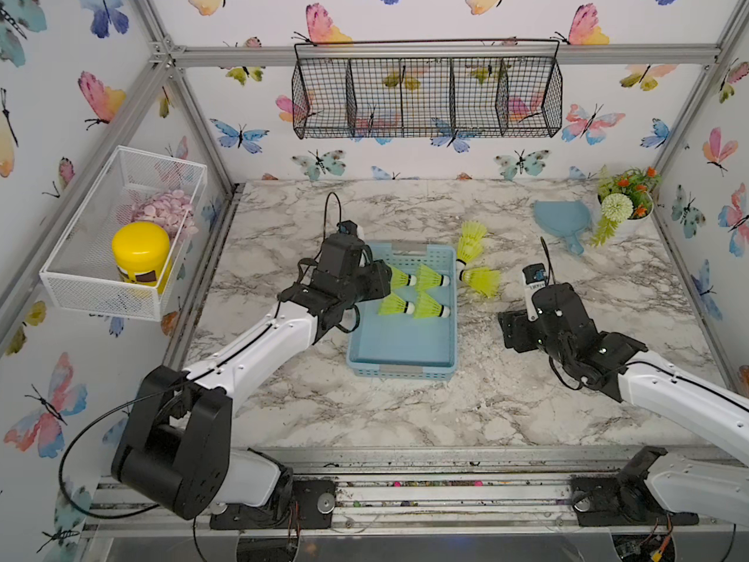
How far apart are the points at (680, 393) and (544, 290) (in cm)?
22.3
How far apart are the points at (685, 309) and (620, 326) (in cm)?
16.2
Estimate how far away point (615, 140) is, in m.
1.155
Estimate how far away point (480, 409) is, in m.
0.858
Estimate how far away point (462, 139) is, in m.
1.157
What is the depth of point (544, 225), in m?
1.128
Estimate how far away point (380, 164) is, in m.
1.221
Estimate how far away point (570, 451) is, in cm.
82.5
